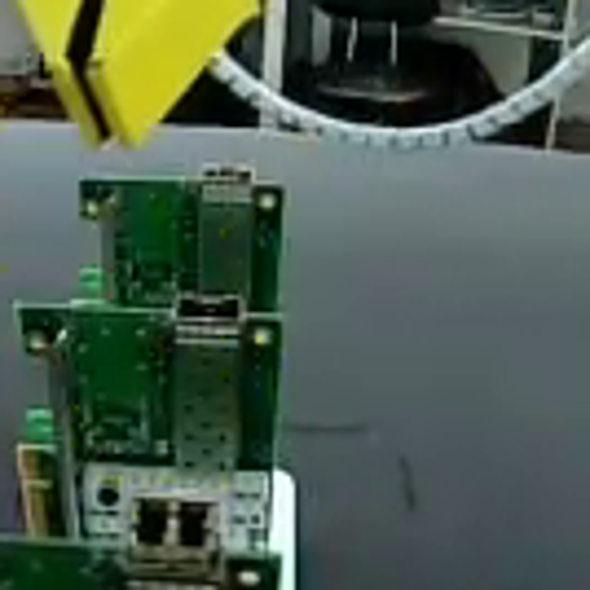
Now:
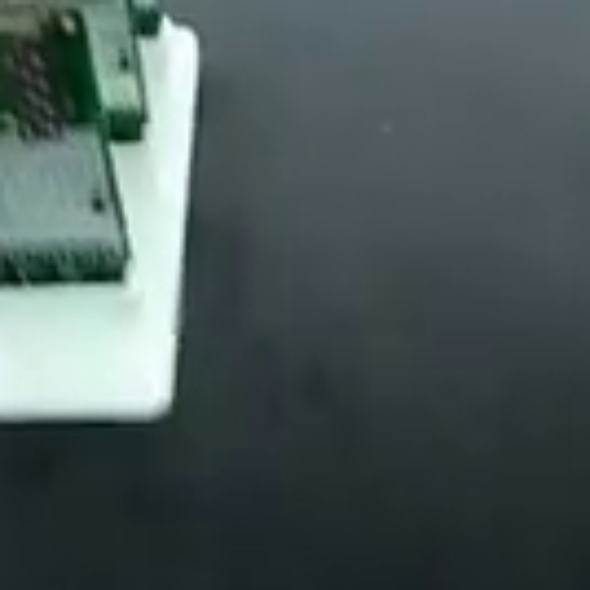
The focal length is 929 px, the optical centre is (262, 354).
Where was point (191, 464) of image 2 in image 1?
out of view
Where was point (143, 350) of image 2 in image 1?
out of view
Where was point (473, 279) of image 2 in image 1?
out of view
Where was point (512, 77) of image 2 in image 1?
out of view
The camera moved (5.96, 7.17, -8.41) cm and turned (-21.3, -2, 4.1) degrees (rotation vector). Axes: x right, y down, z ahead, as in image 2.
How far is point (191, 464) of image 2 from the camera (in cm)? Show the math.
In image 1: out of view, so can't triangulate
Estimated depth ≈ 33.0 cm
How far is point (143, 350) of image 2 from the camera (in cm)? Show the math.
In image 1: out of view, so can't triangulate
Estimated depth ≈ 35.3 cm
